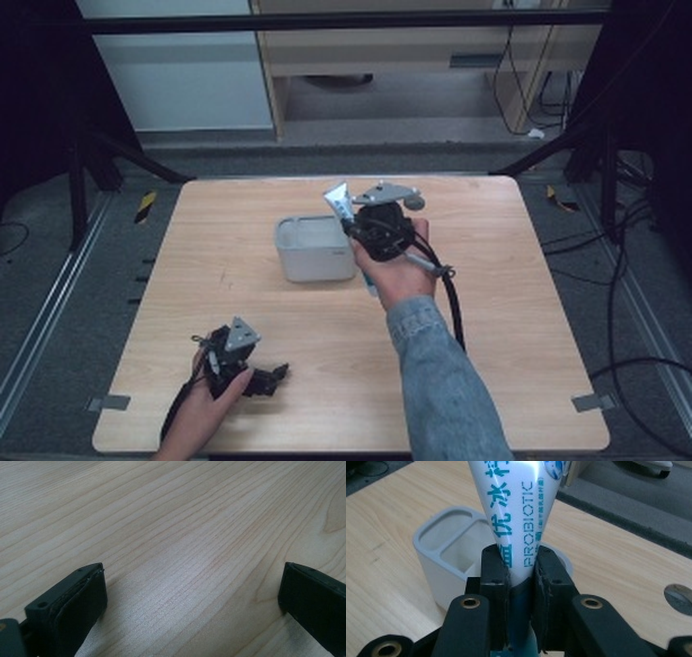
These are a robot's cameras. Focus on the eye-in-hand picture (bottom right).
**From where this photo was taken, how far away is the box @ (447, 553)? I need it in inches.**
9 inches

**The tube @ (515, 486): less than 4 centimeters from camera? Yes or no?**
no

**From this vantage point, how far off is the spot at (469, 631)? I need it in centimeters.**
6 centimeters

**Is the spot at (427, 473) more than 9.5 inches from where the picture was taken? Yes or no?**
yes

